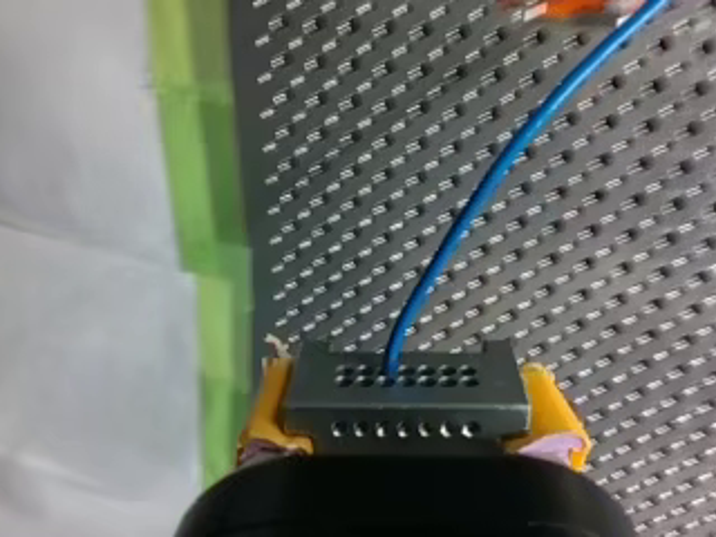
Out of the counter at (705, 278) and the pale sheet at (34, 278), which one is the farther away? -> The pale sheet is more distant.
Now find how far point (88, 300) is from the pale sheet at (34, 278). Give it in mm. -> My estimate is 47 millimeters.
I need to know: is point (394, 238) nearer the camera than point (110, 222) is? True or false? -> True
Pick the nearer of point (685, 482) and point (88, 300). -> Looks like point (685, 482).
